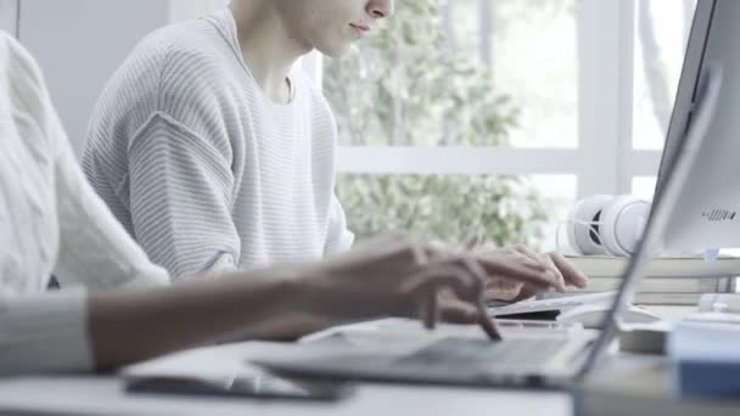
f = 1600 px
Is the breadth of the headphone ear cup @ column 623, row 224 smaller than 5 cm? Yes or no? no
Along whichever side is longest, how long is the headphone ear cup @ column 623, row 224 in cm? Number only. 9
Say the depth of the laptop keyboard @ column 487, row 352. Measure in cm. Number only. 143
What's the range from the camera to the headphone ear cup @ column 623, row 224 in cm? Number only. 234
